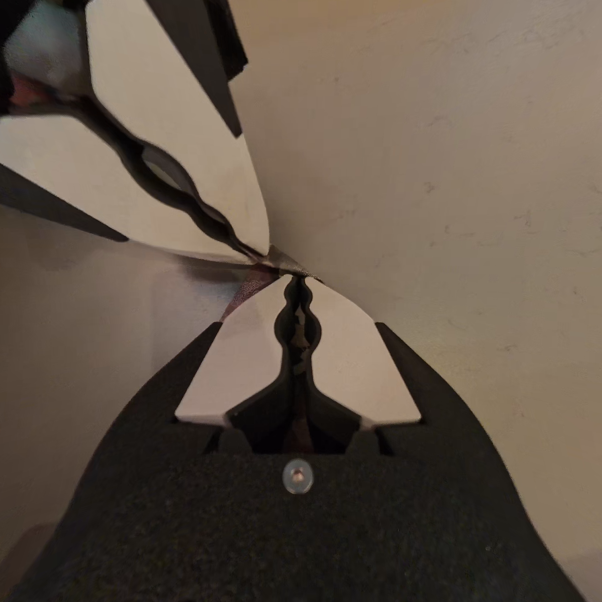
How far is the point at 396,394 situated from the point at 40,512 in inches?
7.67

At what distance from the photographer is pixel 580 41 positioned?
0.161 metres

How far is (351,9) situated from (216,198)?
18.9cm

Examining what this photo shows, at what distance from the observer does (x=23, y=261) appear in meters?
0.155

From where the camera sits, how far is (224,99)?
7.9 centimetres

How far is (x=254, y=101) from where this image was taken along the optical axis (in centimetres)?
16.6

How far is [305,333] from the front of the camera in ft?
0.356

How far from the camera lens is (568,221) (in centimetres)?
14.4

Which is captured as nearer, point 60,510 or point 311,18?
point 60,510

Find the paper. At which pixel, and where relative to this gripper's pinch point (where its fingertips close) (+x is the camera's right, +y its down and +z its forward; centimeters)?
(286,261), offset (-0.7, -1.2, 0.2)

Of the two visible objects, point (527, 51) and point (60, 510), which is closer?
point (60, 510)

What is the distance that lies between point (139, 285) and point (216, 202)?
0.285ft

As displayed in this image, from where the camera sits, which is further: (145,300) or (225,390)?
(145,300)

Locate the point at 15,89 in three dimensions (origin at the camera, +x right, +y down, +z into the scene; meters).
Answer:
(-0.087, -0.065, 0.077)

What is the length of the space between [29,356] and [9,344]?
1.4cm

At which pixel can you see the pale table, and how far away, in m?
[439, 195], 0.150 m

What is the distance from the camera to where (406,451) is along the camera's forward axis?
0.187 ft

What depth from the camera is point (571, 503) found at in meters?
0.123

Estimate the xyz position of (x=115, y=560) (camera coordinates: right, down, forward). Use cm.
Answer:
(-2.9, 4.0, 3.9)
